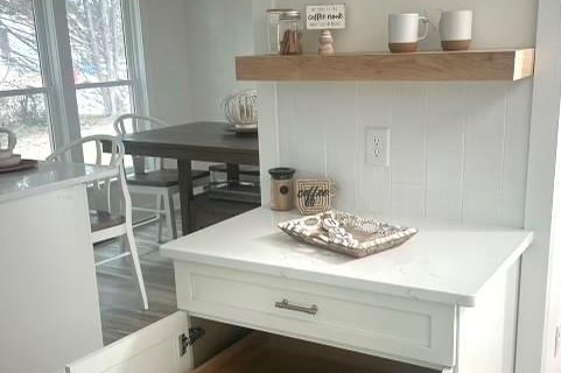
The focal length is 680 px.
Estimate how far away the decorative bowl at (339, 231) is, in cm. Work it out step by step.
Opposite edges: (283, 221), (401, 245)
Actual size ≈ 30.4 cm
Apparent size = √((401 − 283)² + (245 − 221)²) = 120 px
Depth = focal length × actual size ÷ apparent size = 680 × 30.4 ÷ 120 = 172.3 cm
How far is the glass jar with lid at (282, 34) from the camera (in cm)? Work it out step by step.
Opposite edges: (284, 8), (284, 55)
Actual size ≈ 13.3 cm
Apparent size = 55 − 8 = 47 px
Depth = focal length × actual size ÷ apparent size = 680 × 13.3 ÷ 47 = 192.4 cm
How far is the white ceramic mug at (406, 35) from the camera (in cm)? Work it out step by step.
Opposite edges: (388, 33), (428, 33)
Actual size ≈ 10.0 cm
Apparent size = 428 − 388 = 40 px
Depth = focal length × actual size ÷ apparent size = 680 × 10.0 ÷ 40 = 170.0 cm
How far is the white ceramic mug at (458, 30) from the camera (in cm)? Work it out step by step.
Opposite edges: (455, 10), (455, 51)
Actual size ≈ 10.1 cm
Apparent size = 51 − 10 = 41 px
Depth = focal length × actual size ÷ apparent size = 680 × 10.1 ÷ 41 = 167.5 cm
